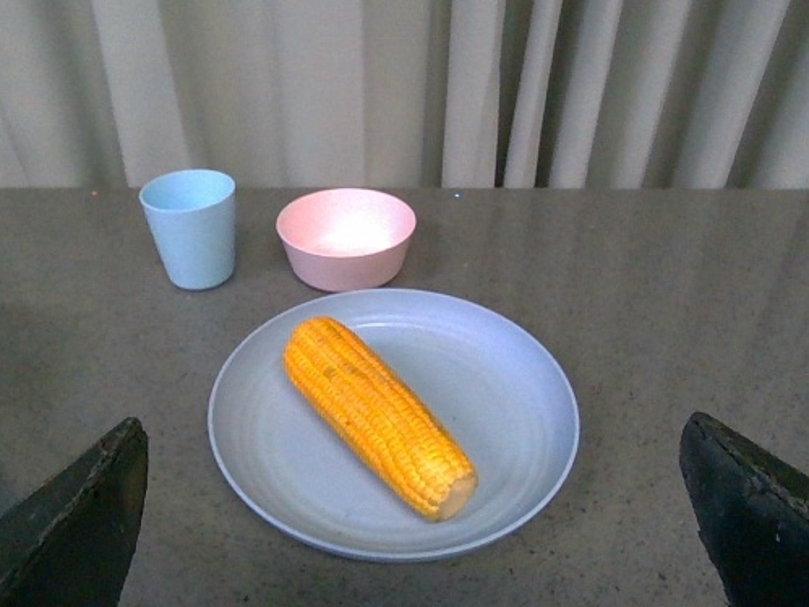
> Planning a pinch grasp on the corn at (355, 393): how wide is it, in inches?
The corn at (355, 393): about 1.9 in.
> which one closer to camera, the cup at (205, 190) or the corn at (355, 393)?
Pretty sure it's the corn.
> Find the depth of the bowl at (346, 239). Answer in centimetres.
Approximately 60.0 cm.
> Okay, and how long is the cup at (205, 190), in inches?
Somewhere around 4.0 in.
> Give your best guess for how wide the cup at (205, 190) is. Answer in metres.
Probably around 0.065 m.
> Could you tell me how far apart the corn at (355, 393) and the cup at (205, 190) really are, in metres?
About 0.264 m.
